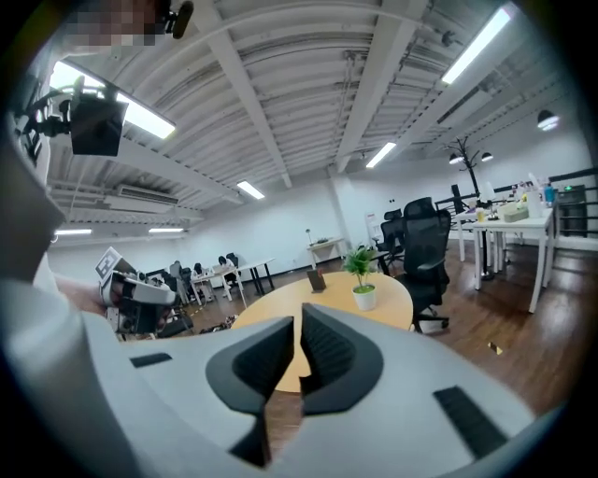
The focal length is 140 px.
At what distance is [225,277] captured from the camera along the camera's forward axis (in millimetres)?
4357

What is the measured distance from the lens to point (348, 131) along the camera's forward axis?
92.99 inches

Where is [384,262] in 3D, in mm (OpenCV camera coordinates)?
(833, 235, 1211)

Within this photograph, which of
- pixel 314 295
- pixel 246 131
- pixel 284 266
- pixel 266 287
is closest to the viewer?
pixel 314 295

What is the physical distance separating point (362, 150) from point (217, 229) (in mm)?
5464

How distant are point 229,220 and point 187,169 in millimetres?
2633

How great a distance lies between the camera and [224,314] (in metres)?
2.667

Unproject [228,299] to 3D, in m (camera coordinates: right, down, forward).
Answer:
(-1.973, 1.751, 3.616)

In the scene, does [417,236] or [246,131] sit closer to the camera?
[417,236]

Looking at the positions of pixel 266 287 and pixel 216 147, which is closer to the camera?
pixel 216 147

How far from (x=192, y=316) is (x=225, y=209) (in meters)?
3.543

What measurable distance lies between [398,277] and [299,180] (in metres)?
4.040

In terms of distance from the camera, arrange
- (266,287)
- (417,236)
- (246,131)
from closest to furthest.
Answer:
(417,236) → (246,131) → (266,287)

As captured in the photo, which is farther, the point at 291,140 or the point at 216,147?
the point at 291,140

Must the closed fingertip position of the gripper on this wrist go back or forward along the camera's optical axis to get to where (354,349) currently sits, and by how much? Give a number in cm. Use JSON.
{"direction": "back", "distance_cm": 5.0}

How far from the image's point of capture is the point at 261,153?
8.843 feet

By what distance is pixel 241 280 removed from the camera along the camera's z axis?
15.904 ft

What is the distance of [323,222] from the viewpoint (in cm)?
442.9

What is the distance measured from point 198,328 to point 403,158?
302.27 inches

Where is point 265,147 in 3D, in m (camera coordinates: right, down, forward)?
(-0.643, -1.845, 2.549)

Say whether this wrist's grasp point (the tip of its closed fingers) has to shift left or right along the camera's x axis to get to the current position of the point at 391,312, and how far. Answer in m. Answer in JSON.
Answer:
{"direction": "right", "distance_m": 0.395}

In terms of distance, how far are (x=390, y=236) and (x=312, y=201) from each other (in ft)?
8.855

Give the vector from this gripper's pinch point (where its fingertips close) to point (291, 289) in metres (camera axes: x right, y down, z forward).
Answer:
(-0.045, 0.369, 1.000)

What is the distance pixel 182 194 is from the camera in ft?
10.147

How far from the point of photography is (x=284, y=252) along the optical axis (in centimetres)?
458.6

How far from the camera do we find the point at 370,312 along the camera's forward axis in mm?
533

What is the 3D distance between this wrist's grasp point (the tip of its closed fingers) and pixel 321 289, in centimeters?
88.2
